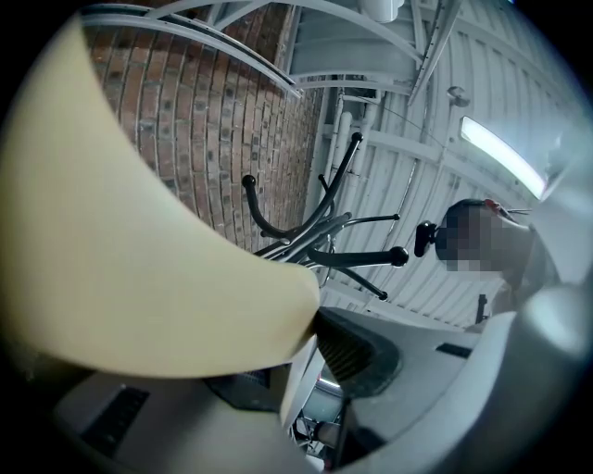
How far is the surface at column 195, row 162 to the surface at column 316, row 130? (Unit: cm) Approximately 111.0 cm.
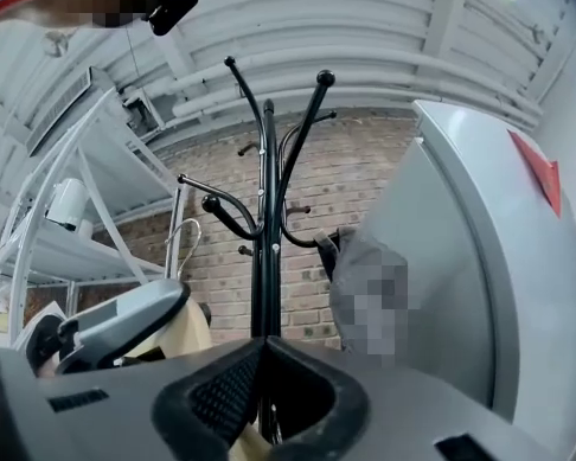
How far is the surface at column 225, row 142 to the surface at column 307, row 223? (Unit: cm) Approximately 84.8 cm.
